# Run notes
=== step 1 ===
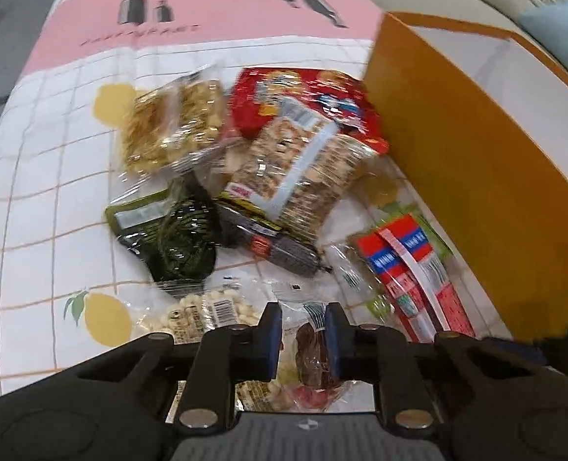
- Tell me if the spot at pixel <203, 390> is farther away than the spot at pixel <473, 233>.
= no
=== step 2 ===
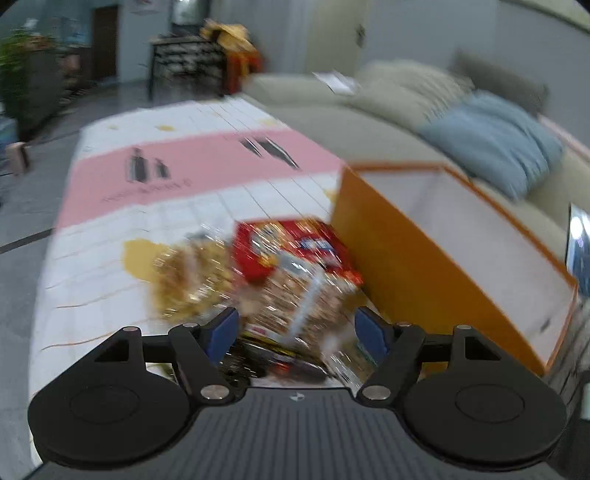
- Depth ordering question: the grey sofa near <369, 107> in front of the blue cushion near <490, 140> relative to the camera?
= no
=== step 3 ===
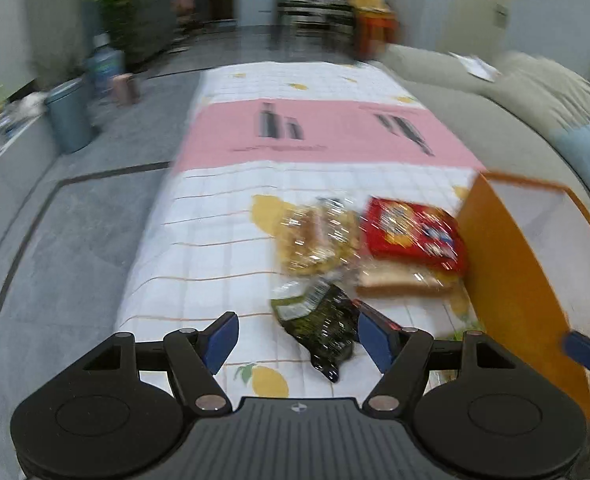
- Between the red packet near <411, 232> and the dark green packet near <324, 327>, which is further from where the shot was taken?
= red packet
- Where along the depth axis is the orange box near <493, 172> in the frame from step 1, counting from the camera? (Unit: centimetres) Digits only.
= 20.2
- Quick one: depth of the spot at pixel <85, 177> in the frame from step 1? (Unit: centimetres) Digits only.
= 25.0
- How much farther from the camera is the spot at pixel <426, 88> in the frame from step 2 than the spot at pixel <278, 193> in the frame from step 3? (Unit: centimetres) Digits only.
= 46.1
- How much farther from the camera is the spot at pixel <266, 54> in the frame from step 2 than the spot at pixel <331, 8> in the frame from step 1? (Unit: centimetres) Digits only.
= 175.3
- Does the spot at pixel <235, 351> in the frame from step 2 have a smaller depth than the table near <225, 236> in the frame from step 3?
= yes
